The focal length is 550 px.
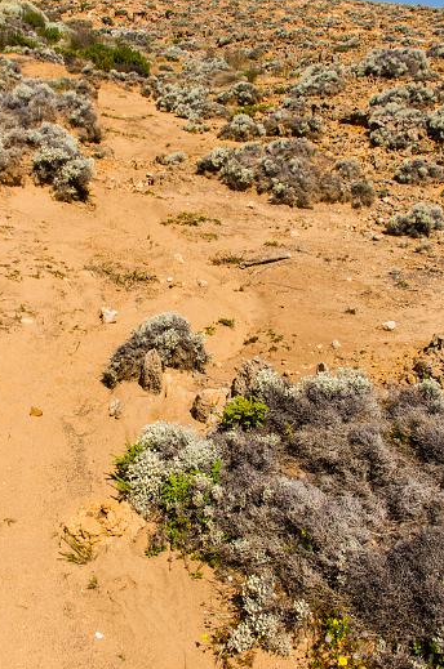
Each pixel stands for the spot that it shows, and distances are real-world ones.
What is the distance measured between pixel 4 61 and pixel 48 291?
50.9 feet

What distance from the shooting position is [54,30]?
30.0 metres

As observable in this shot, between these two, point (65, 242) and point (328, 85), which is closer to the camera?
point (65, 242)

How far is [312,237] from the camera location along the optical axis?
12.3 meters

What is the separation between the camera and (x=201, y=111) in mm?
20746

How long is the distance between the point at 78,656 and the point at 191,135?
17182mm

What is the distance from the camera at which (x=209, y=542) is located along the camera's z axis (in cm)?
517

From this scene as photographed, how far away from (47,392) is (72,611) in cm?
307

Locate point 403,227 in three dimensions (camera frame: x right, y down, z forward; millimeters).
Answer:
(4040, -2390, 12520)

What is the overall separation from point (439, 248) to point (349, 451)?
744 cm

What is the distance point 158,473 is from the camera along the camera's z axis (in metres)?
5.69

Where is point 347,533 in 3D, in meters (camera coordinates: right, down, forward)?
(1.13, 1.79, 4.99)

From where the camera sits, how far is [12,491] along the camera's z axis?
5670 mm

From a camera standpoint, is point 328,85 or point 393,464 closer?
point 393,464

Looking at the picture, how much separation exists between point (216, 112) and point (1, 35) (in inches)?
468

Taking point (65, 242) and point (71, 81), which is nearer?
point (65, 242)

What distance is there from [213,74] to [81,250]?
1843cm

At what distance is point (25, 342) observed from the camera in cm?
781

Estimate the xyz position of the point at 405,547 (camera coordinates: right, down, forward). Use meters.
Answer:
(1.62, 1.88, 4.92)

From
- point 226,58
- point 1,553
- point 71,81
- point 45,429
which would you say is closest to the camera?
point 1,553

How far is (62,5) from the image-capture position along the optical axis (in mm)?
41676

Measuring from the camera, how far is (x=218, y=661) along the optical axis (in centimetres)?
441

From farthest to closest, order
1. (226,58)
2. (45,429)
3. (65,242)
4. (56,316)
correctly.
(226,58)
(65,242)
(56,316)
(45,429)
